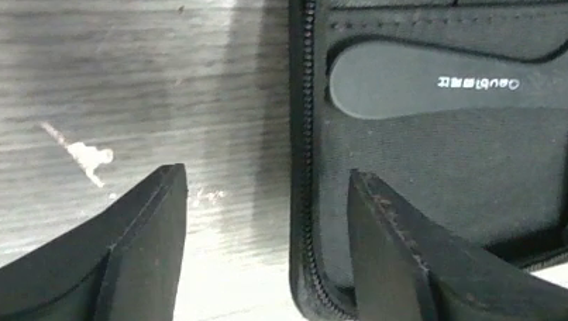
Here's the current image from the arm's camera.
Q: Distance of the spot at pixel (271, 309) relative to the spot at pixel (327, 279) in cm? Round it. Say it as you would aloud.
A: Four centimetres
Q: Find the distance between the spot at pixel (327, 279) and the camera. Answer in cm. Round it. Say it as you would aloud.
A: Seventeen centimetres
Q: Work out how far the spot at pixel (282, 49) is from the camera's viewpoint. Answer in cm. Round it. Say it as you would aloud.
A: Sixteen centimetres
